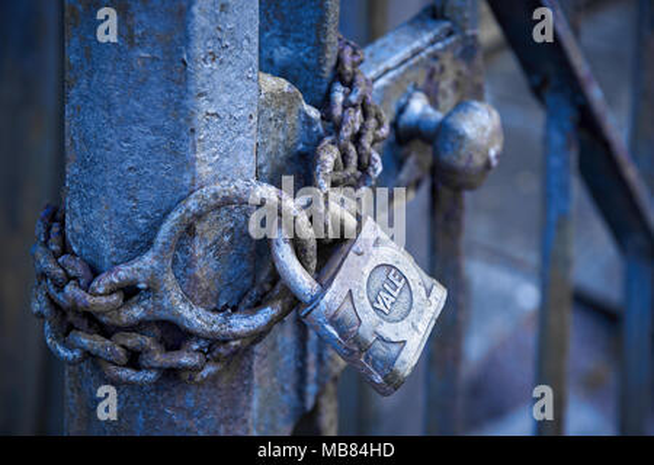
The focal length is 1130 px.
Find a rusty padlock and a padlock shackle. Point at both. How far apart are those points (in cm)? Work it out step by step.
Rusty padlock: pixel (368, 304), depth ≈ 48.9 cm
Padlock shackle: pixel (292, 262), depth ≈ 48.2 cm
Gap in the image plane ≈ 3.7 cm
Depth gap = 48.9 − 48.2 = 0.7 cm
Total distance = √(gap in the image plane² + depth gap²) = √(3.7² + 0.7²) = 3.8 cm
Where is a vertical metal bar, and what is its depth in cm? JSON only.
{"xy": [557, 255], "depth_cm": 76.7}
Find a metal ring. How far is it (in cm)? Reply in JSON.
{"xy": [169, 285], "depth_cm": 47.9}
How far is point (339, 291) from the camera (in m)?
0.483
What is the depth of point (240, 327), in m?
0.485
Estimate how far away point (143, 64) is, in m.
0.468
